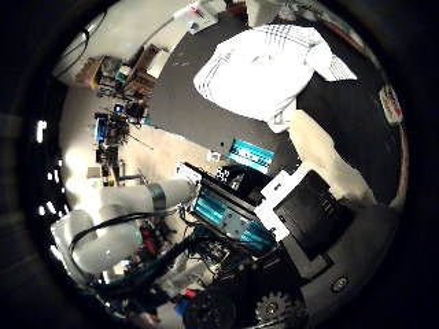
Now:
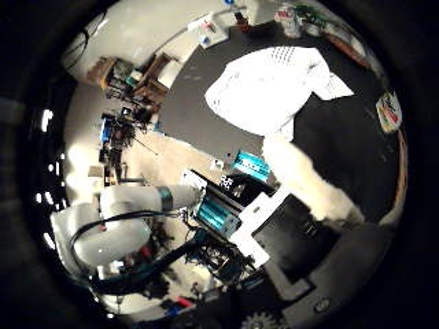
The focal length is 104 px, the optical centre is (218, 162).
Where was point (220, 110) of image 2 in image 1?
[210, 94]
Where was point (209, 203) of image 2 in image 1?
[205, 197]
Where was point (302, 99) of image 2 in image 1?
[304, 77]
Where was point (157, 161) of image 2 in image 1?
[153, 155]
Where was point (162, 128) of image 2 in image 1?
[151, 121]
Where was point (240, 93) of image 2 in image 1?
[232, 75]
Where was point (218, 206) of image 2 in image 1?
[215, 200]
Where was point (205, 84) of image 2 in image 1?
[193, 69]
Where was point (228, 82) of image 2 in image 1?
[218, 65]
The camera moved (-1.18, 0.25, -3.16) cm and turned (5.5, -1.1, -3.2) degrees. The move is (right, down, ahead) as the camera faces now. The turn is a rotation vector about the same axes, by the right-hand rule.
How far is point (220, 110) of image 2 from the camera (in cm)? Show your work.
Match in image 1: (210, 94)
Lens distortion: too large to triangulate
Estimated depth ≈ 28.4 cm
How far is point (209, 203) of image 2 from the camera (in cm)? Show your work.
Match in image 1: (205, 197)
Lens distortion: small
With the camera's turn undone = (205, 197) rotated by (-5.5, 1.1, 3.2) degrees = (204, 208)
Shift in x = 204 - 209 = -5 px, too small to triangulate
Estimated depth ≈ 38.2 cm
